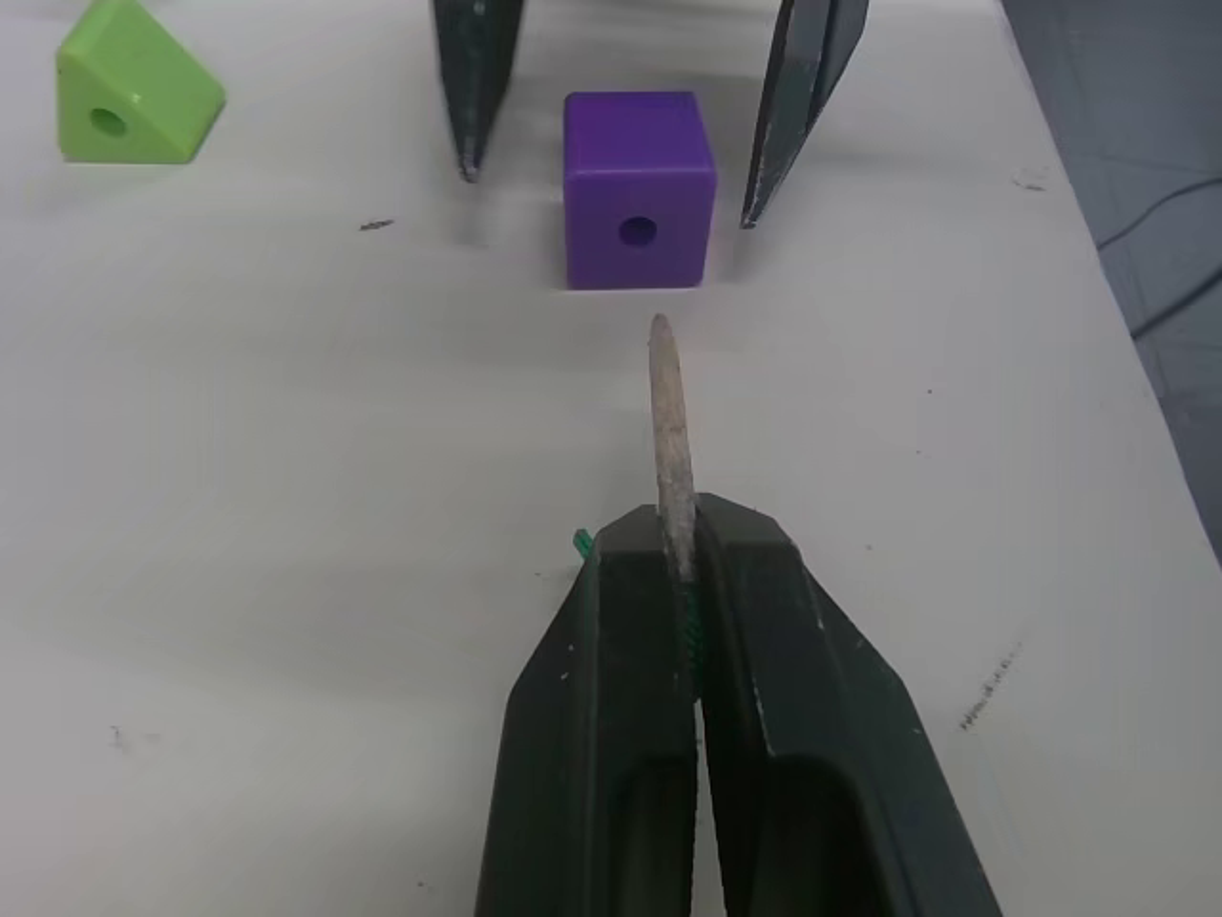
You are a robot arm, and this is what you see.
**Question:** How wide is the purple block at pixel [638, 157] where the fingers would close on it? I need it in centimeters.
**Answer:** 2.8 centimeters

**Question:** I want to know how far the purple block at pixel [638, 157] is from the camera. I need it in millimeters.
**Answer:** 140 millimeters

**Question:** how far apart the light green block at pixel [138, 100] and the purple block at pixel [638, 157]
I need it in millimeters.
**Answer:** 124 millimeters

